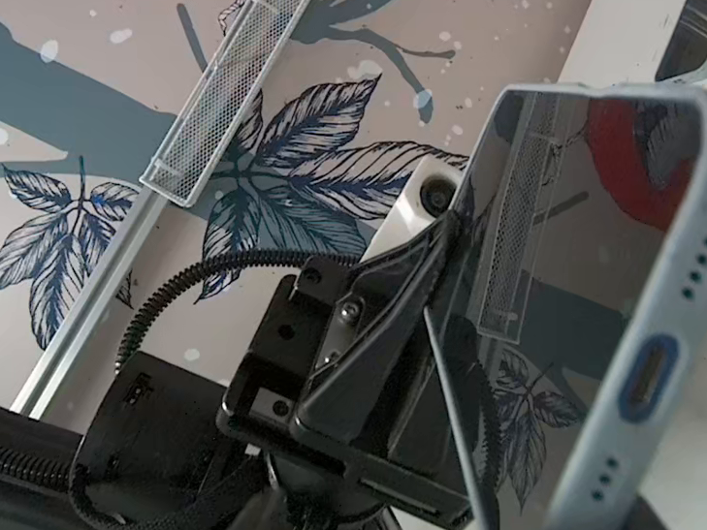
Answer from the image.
The camera sees the surface at (226,147) at a depth of 74.4 centimetres.
The surface at (261,166) lies at roughly 80.6 centimetres from the camera.
Measured point to point, the surface at (3,457) and the surface at (450,55) are 65.1 centimetres apart.
The additional distance from the camera to the surface at (164,259), beyond the surface at (683,230), is 71.8 centimetres.
The surface at (226,147) and the surface at (261,166) sit about 6.9 centimetres from each other.
